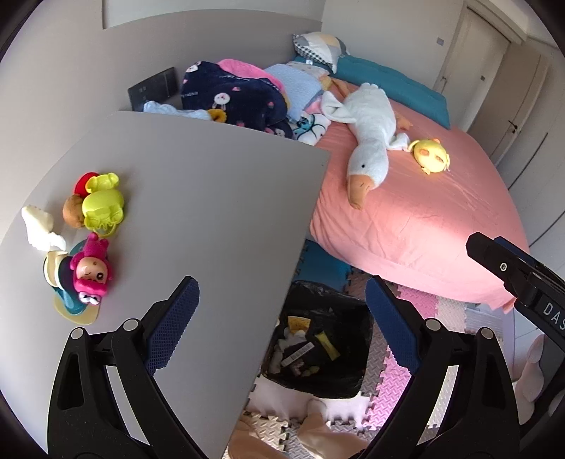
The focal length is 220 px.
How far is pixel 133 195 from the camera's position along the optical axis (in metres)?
0.22

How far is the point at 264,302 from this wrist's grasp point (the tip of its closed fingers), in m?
0.06

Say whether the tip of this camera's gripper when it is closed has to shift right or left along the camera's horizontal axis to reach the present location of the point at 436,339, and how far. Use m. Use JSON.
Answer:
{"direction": "right", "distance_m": 0.055}

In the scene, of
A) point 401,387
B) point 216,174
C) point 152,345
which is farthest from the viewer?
point 401,387

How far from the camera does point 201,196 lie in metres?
0.23

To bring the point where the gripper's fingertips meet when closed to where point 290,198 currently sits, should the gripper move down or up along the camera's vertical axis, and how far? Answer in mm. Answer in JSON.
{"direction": "up", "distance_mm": 65}

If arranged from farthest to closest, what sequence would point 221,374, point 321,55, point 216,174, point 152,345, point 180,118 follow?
point 321,55 → point 180,118 → point 216,174 → point 221,374 → point 152,345

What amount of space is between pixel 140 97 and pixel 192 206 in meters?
0.44

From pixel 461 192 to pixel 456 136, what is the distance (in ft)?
3.07

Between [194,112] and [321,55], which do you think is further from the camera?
[321,55]

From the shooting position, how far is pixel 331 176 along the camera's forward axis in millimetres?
707

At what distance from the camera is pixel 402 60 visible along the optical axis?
176.1 cm

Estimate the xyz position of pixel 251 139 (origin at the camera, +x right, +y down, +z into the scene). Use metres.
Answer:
(-0.046, -0.125, 0.302)

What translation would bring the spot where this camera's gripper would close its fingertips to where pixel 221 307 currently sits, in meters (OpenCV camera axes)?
(-0.051, 0.034, 0.038)

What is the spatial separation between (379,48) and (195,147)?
2.78 meters

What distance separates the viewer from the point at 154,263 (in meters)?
0.18

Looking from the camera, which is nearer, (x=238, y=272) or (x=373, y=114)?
(x=238, y=272)

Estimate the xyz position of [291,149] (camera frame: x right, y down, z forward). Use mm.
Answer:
(12, -107, 299)

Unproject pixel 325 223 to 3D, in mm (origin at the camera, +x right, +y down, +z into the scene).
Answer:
(157, -6, 811)

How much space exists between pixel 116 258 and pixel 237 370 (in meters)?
0.16

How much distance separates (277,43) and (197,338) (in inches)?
57.45

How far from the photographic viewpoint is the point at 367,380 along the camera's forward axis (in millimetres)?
712

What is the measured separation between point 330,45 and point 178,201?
5.871 feet

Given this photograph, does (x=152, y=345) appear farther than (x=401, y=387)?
No

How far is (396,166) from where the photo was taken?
79.9cm

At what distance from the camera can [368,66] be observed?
4.284 ft

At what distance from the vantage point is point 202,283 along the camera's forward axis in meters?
0.18
